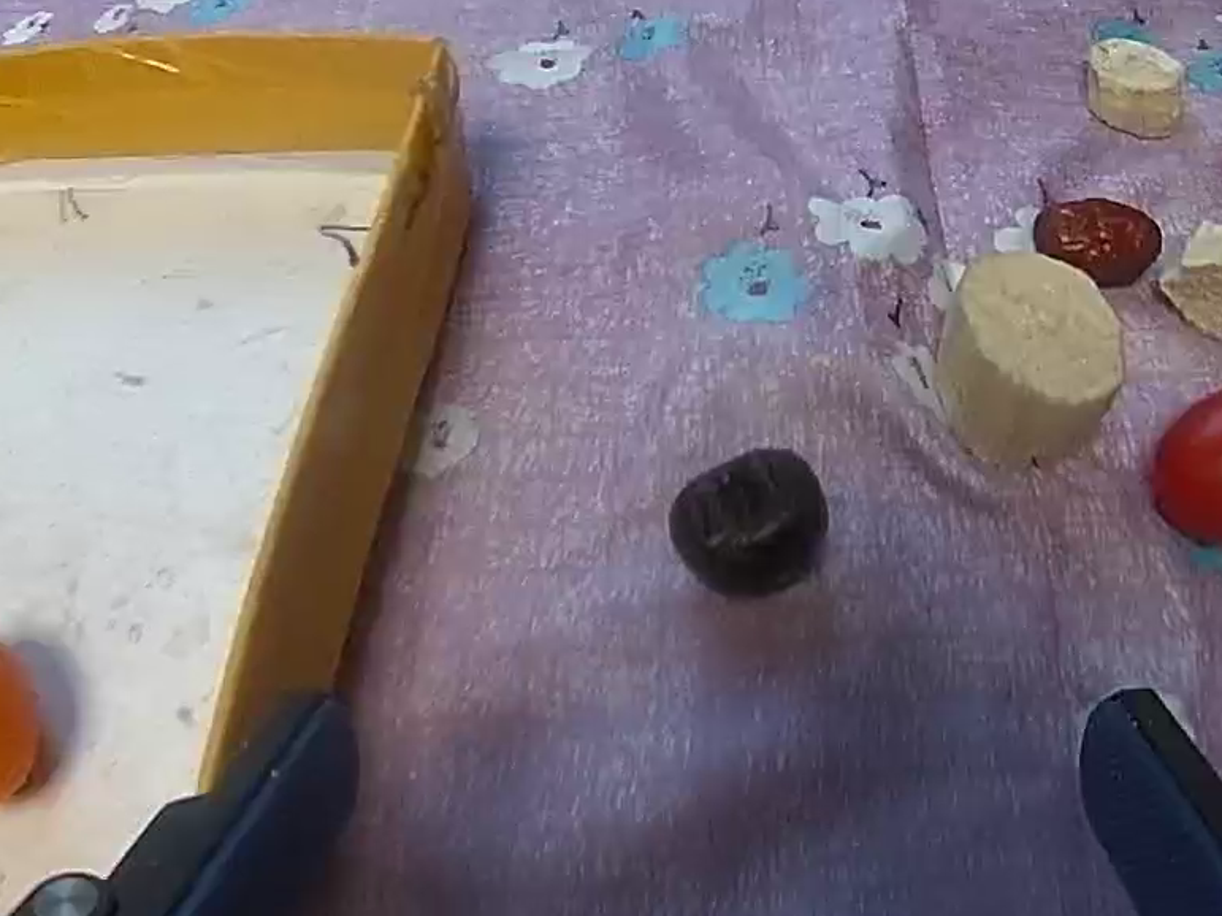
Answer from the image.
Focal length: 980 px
**Which vertical direction in the frame gets the dark round fruit near [752, 519] over to the yellow-rimmed tray near [48, 346]?**
up

**State whether the dark round fruit near [752, 519] lies to the right or left of the yellow-rimmed tray near [48, 346] as seen in the image.**
right

**Is the width of the dark round fruit near [752, 519] greater than 4.8 cm? Yes or no?**
no

